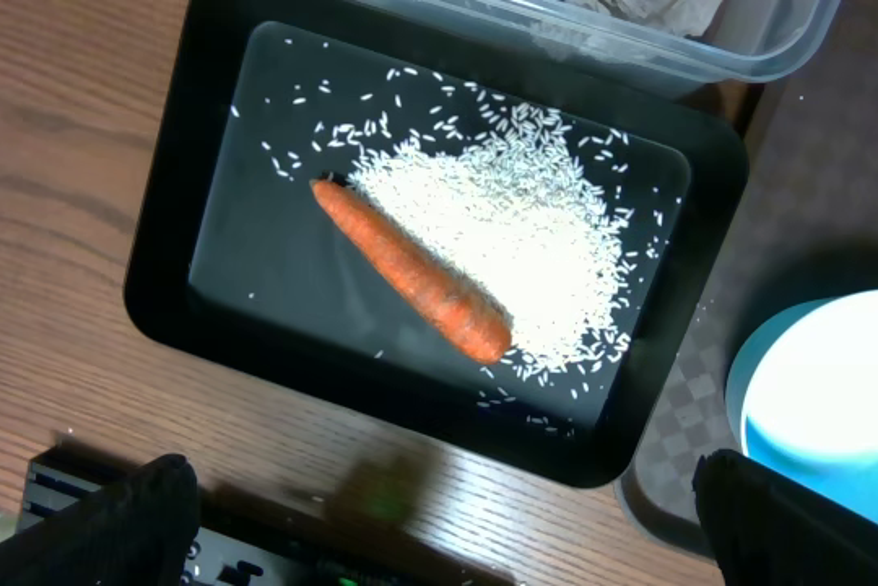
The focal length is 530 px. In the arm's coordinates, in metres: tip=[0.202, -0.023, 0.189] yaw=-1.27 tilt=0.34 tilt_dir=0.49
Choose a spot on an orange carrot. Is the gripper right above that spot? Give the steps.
Orange carrot: at (408, 290)
Spot straight below the gripper: (464, 321)
Offset right in the picture ~ -0.028 m
Offset up in the picture ~ 0.014 m
Picture right, in the arm's axes = (cos(yaw), sin(yaw)) = (cos(-1.27), sin(-1.27)) = (0.296, -0.955)
Picture up, in the arm's axes = (-sin(yaw), cos(yaw)) = (0.955, 0.296)
Move = offset right * picture right + offset up * picture up = -0.028 * (0.296, -0.955) + 0.014 * (0.955, 0.296) = (0.005, 0.031) m
Goal = tip + move = (0.202, -0.023) + (0.005, 0.031) = (0.207, 0.008) m
Length of the move = sqrt(0.005**2 + 0.031**2) = 0.031 m
Lined up (within 0.02 m)? 0.031 >= 0.02, so no
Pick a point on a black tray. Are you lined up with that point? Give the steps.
Black tray: at (269, 196)
Spot straight below the gripper: (464, 321)
Offset right in the picture ~ -0.110 m
Offset up in the picture ~ 0.063 m
Picture right, in the arm's axes = (cos(yaw), sin(yaw)) = (cos(-1.27), sin(-1.27)) = (0.296, -0.955)
Picture up, in the arm's axes = (-sin(yaw), cos(yaw)) = (0.955, 0.296)
Move = offset right * picture right + offset up * picture up = -0.110 * (0.296, -0.955) + 0.063 * (0.955, 0.296) = (0.028, 0.124) m
Goal = tip + move = (0.202, -0.023) + (0.028, 0.124) = (0.230, 0.101) m
Length of the move = sqrt(0.028**2 + 0.124**2) = 0.127 m
Lined up (within 0.02 m)? 0.127 >= 0.02, so no
